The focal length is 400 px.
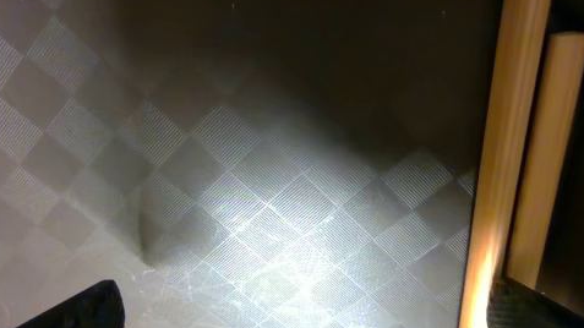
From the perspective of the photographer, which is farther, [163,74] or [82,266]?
[82,266]

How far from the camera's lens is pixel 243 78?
8.8 centimetres

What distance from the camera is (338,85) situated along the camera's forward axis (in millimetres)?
87

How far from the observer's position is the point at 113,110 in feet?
0.304

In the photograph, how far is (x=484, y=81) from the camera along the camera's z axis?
3.30 inches

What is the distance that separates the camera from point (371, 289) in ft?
0.350

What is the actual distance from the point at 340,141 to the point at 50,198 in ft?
0.249

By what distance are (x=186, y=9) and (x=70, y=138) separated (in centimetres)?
4.3

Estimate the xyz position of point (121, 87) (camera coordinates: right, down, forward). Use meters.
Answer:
(-0.038, -0.017, 0.090)

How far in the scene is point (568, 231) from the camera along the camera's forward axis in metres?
0.095

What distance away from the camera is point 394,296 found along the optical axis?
4.21 inches

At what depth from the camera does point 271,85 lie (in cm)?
8.8

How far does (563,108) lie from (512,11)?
0.023m

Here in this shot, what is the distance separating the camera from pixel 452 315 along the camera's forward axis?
108 millimetres

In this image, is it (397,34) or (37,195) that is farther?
(37,195)

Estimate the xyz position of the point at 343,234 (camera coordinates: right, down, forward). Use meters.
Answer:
(0.013, 0.018, 0.101)

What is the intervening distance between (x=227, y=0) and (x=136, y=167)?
0.148 feet

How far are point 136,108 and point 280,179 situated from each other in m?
0.037

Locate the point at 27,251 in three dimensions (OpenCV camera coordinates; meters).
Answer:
(-0.073, 0.024, 0.110)

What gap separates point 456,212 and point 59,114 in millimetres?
98
